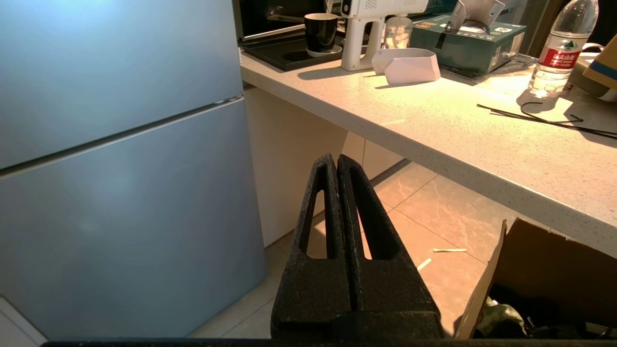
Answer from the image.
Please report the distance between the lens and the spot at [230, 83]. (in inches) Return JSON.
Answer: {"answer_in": 30.2}
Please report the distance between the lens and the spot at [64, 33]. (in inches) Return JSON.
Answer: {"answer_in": 20.5}
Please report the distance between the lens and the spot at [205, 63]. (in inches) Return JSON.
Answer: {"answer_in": 27.6}
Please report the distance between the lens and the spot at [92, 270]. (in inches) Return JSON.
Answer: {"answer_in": 29.1}
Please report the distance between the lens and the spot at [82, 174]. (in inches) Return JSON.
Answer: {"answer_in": 25.0}
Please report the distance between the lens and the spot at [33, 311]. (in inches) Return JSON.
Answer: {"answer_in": 27.0}
